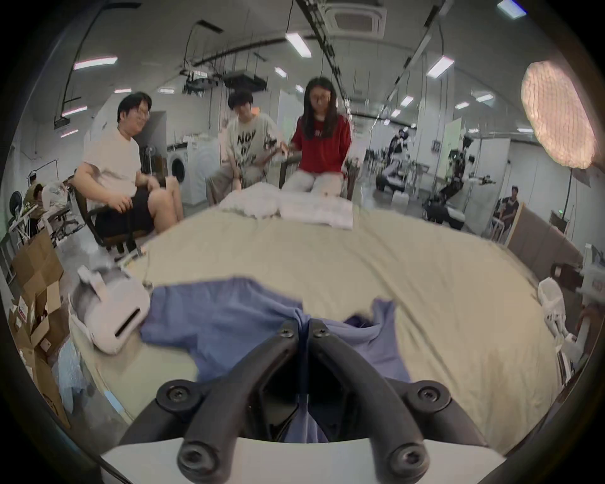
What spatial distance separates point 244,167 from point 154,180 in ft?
2.237

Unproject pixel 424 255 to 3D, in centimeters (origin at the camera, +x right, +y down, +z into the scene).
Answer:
(46.8, 5.1, 58.6)

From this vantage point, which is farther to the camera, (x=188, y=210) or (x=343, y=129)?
(x=188, y=210)

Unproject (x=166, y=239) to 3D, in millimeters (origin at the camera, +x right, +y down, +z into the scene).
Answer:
(-502, -9, 536)

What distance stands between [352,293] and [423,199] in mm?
4319

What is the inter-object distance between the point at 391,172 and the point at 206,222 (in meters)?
4.015

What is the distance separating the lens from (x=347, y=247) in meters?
0.588

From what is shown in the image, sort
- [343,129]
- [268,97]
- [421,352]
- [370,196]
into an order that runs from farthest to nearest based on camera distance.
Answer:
[268,97], [370,196], [343,129], [421,352]

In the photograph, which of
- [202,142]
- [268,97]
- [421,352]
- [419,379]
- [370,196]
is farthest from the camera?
[268,97]

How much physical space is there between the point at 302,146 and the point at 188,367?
132.1cm

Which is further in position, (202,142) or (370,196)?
(370,196)

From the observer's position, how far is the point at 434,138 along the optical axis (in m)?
3.886

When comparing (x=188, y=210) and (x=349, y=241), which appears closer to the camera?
(x=349, y=241)

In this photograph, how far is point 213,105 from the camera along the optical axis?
5.026 meters

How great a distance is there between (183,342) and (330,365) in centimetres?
29.6

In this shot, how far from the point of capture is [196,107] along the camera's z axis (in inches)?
182.14

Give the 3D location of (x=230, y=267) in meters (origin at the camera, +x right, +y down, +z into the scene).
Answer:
(-0.194, 0.067, 0.448)

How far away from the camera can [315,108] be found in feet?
3.068

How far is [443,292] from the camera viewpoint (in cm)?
41.5

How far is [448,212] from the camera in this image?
6.556ft

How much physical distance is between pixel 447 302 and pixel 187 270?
728mm

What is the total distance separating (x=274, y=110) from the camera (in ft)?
17.318

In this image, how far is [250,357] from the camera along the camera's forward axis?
66 mm
